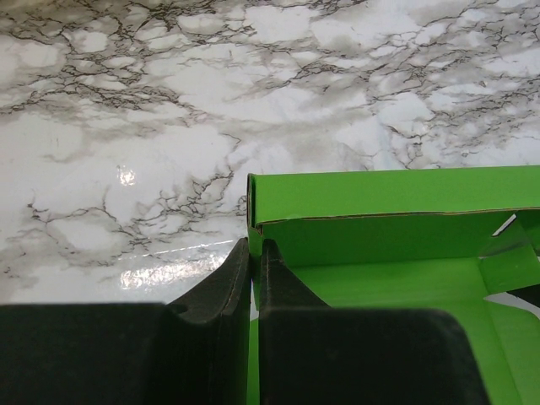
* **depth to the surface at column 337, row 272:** 0.177m
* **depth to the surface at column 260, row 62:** 0.274m
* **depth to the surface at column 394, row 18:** 0.291m
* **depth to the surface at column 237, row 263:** 0.111m
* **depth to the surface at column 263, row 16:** 0.288m
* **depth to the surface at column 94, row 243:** 0.229m
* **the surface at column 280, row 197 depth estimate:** 0.115m
